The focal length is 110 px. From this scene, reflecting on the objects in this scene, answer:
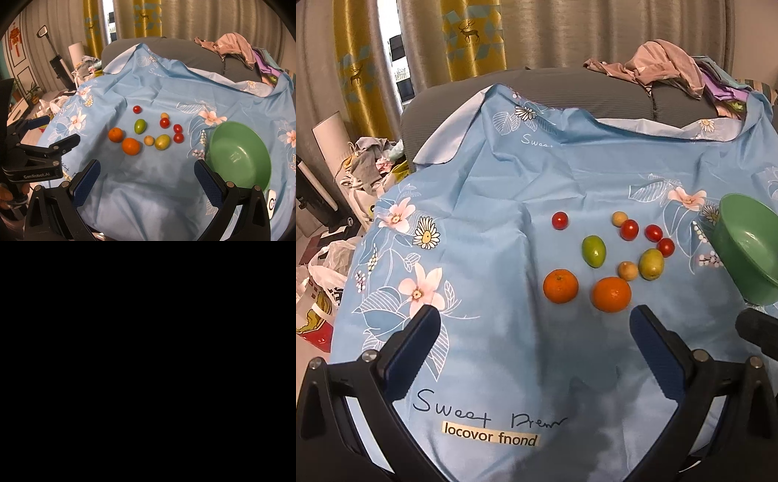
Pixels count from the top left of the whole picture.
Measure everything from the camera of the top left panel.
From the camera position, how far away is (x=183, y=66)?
508 millimetres

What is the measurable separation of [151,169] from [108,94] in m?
0.35

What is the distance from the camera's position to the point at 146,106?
1.305 ft

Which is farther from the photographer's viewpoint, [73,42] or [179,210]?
[73,42]

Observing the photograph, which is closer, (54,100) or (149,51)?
(149,51)

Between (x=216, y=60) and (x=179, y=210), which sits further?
(x=216, y=60)

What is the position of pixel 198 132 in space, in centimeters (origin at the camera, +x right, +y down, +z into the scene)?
(14.3, 1.5, 29.5)

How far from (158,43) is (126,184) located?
0.67 m

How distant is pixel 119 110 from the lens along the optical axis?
0.38m

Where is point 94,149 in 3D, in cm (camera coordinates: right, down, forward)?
(-14.2, 6.0, 27.9)

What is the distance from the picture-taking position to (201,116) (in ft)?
1.06

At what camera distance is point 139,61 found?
1.816ft

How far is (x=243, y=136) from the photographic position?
9.59 inches

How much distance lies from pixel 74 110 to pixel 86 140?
0.627ft

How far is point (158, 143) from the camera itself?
280mm

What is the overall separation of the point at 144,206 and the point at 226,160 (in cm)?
24.4

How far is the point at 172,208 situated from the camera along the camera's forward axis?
18.9cm
